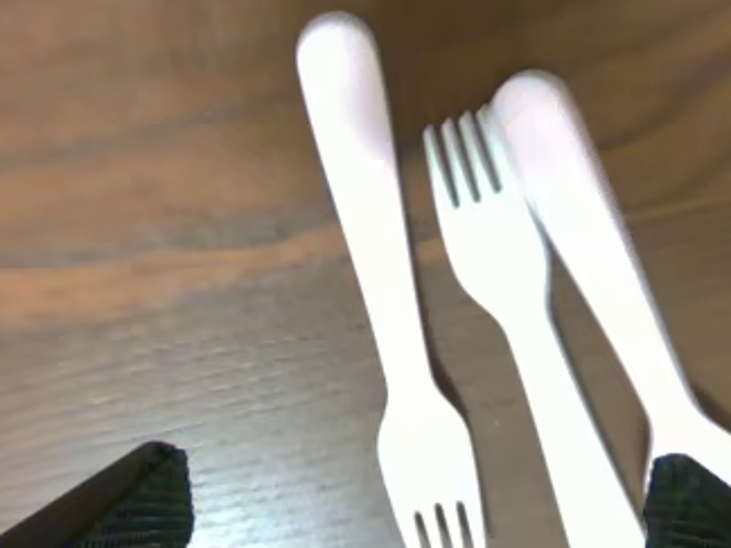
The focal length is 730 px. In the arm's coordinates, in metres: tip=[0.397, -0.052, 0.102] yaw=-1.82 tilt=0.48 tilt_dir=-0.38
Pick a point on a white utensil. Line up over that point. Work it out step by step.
White utensil: pixel (427, 452)
Spot straight below the gripper: (388, 381)
Error right in the picture ≈ 0.011 m
Error up in the picture ≈ -0.020 m
Picture right, in the arm's axes = (cos(yaw), sin(yaw)) = (cos(-1.82), sin(-1.82)) = (-0.247, -0.969)
Picture up, in the arm's axes = (-sin(yaw), cos(yaw)) = (0.969, -0.247)
Move = error right × picture right + error up × picture up = 0.011 × (-0.247, -0.969) + (-0.020) × (0.969, -0.247) = (-0.022, -0.006) m
Goal = tip + move = (0.397, -0.052) + (-0.022, -0.006) = (0.375, -0.058) m
Distance to move = √((-0.022)² + (-0.006)²) = 0.023 m
Lined up already (within 0.02 m)? 0.023 ≥ 0.02, so no
